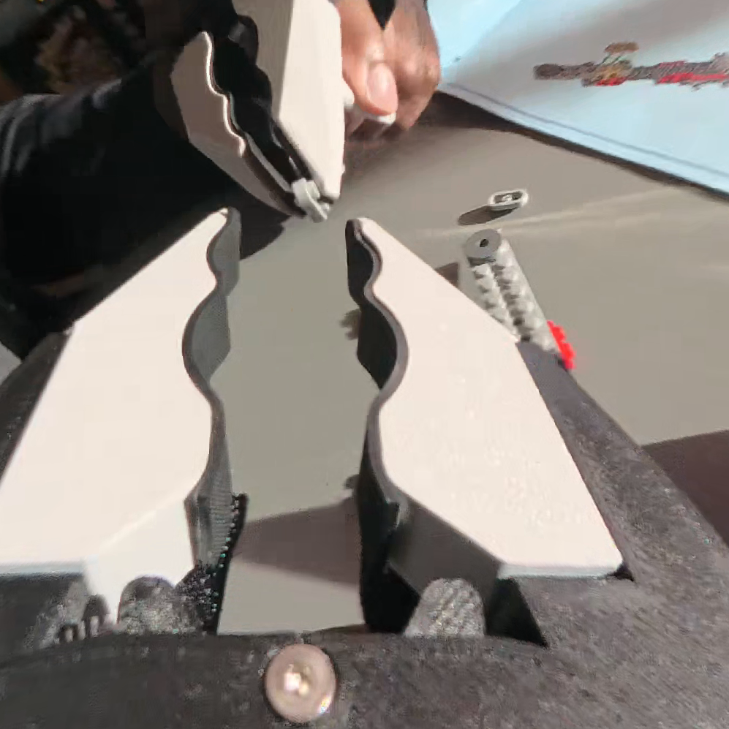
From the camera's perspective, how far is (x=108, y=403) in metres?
0.080

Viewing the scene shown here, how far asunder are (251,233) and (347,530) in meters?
0.183

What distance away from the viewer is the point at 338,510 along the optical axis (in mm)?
221

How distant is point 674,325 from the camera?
7.87 inches

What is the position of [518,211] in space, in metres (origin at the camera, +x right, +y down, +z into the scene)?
(0.064, -0.066, 0.250)

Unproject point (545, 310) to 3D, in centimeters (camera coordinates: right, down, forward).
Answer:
(6.4, -2.2, 22.3)

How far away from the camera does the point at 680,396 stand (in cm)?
19.0

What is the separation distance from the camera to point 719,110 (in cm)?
23.0

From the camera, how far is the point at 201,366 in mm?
96

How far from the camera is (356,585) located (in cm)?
20.5

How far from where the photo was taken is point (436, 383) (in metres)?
0.090
